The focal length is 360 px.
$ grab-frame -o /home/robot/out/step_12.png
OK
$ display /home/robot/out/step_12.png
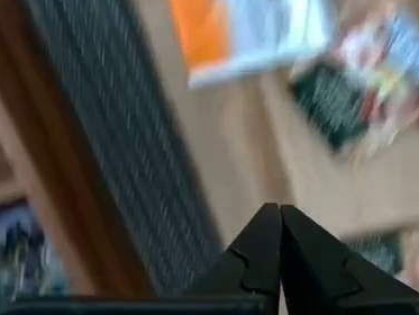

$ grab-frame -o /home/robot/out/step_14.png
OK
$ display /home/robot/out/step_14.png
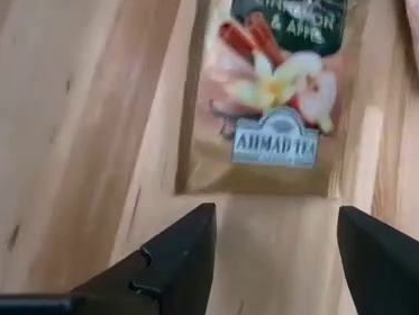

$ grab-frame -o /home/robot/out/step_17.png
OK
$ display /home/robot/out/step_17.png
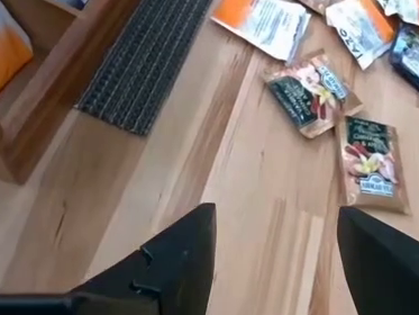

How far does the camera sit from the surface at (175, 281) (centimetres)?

6.6 centimeters.

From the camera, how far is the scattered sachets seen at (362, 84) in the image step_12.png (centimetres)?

16.8 centimeters.

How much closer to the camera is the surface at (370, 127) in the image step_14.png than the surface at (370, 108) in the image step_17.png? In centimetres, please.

16.5 centimeters.

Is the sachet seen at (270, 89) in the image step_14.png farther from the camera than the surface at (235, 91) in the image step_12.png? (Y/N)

N.

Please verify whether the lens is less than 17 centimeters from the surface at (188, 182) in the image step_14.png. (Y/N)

Y.

